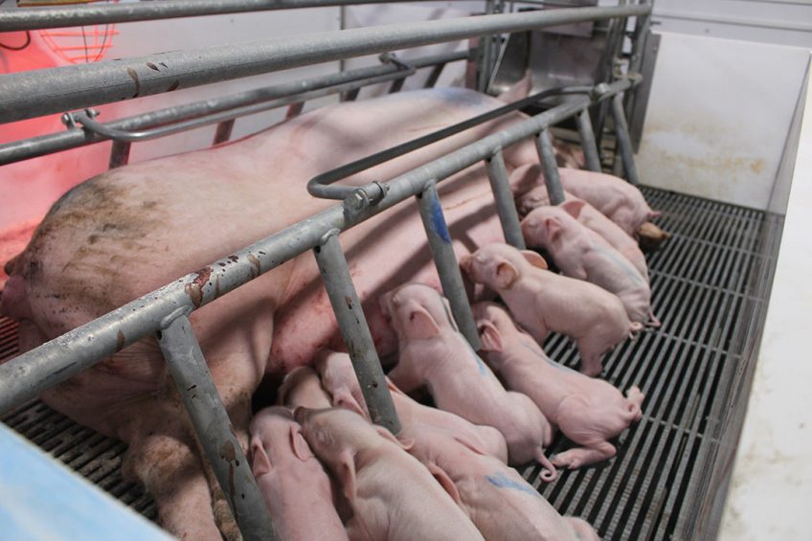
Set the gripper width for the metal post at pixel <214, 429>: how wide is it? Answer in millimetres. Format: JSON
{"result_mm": 44}
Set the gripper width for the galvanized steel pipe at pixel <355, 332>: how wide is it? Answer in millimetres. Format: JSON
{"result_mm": 39}
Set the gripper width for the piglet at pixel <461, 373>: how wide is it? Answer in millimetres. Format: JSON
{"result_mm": 92}
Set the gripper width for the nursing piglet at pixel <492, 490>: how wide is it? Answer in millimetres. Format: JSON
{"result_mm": 84}
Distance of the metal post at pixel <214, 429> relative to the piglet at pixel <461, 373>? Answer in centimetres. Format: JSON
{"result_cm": 43.2}
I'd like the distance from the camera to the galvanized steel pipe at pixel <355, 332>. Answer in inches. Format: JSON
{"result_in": 56.8}
